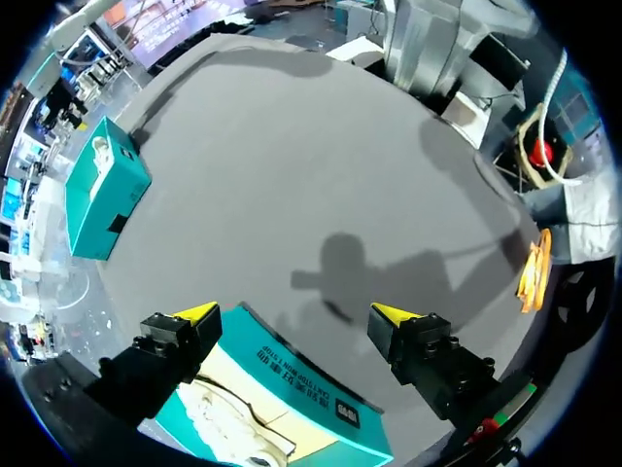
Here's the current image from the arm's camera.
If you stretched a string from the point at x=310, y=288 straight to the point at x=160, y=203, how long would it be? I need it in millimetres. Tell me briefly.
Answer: 396 mm or so.
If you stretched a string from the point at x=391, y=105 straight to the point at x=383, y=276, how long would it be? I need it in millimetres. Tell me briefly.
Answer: 385 mm or so.
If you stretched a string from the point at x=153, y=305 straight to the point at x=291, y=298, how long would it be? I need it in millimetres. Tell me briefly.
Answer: 336 mm or so.
